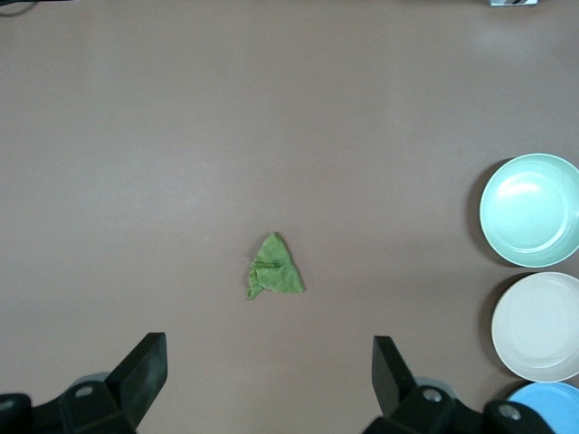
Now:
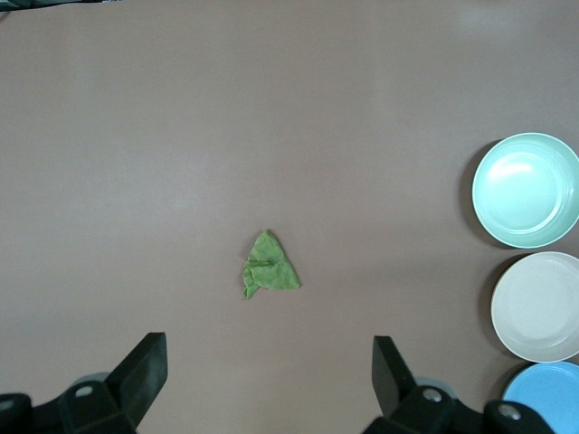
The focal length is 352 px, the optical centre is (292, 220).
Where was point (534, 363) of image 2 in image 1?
[531, 382]
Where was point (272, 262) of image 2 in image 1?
[278, 265]
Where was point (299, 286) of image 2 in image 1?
[303, 290]
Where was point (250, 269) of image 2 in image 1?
[255, 270]
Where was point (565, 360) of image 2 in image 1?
[563, 381]
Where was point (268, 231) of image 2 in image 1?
[276, 233]
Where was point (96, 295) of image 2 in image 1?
[100, 286]
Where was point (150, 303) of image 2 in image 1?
[154, 297]
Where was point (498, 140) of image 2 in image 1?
[508, 159]
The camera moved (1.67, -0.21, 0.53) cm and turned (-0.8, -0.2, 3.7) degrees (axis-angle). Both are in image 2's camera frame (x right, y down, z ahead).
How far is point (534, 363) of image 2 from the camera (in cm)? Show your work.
In image 1: (531, 382)
Lens distortion: small
Without the rotation = (531, 382) rotated by (0.8, 0.2, -3.7) degrees = (541, 361)
Parallax in x = 541 − 534 = 7 px, too small to triangulate
Estimated depth ≈ 63.8 cm
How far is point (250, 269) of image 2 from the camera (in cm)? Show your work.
In image 1: (255, 270)
Lens distortion: small
Without the rotation = (255, 270) rotated by (0.8, 0.2, -3.7) degrees = (259, 267)
Parallax in x = 259 − 250 = 9 px, too small to triangulate
Estimated depth ≈ 61.3 cm
